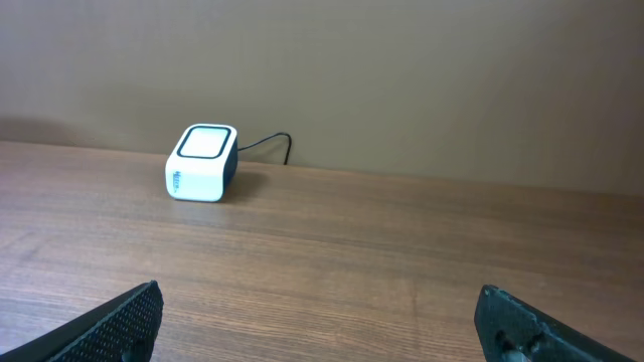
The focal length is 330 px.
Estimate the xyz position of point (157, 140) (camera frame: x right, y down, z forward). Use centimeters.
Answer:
(-32.9, -8.1, 66.2)

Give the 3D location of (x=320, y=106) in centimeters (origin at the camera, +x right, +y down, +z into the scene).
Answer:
(0.3, -13.3, 58.7)

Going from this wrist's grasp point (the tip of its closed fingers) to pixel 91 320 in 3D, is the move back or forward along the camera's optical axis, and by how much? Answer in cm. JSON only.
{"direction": "back", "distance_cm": 2.6}

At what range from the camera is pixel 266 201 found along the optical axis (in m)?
0.51

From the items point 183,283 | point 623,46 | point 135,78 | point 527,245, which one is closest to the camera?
point 183,283

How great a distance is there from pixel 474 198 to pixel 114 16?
69.5 centimetres

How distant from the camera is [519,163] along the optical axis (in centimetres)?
58.5

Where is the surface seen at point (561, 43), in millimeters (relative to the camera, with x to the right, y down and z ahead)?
(373, -209, 495)

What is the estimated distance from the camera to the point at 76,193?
1.666ft

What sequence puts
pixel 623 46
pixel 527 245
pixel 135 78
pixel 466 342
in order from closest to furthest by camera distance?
pixel 466 342 < pixel 527 245 < pixel 623 46 < pixel 135 78

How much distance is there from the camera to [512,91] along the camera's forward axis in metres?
0.53

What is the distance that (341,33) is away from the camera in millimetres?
530

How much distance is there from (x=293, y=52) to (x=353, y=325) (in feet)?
1.43

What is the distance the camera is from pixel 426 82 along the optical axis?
0.55m

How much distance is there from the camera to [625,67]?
0.50m

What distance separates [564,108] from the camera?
0.54 meters

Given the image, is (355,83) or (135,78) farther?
(135,78)

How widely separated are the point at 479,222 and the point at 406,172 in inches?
6.96

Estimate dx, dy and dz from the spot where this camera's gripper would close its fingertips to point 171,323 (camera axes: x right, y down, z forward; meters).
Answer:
(-0.137, 0.098, 0.206)

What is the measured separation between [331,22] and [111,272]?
0.47 m

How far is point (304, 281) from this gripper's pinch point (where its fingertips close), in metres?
0.27

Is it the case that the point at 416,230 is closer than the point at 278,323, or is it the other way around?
the point at 278,323

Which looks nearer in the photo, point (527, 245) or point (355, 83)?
point (527, 245)

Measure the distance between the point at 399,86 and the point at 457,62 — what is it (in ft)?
0.32

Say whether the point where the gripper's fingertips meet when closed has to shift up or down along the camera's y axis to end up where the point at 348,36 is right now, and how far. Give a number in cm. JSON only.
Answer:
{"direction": "up", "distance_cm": 26.8}

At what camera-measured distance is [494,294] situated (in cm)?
8.6

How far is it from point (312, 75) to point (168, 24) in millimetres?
263
